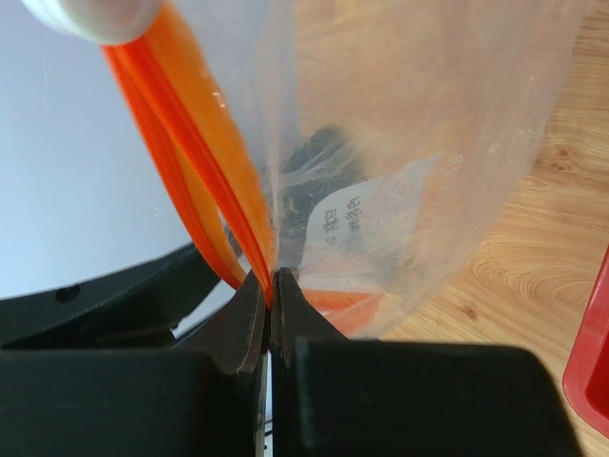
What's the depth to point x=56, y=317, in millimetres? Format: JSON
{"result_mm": 147}
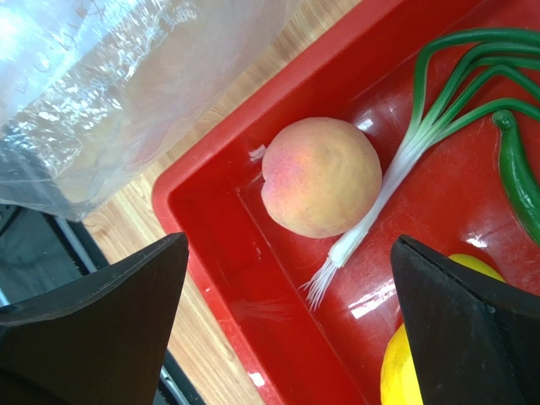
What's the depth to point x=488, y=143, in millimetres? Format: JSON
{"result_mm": 214}
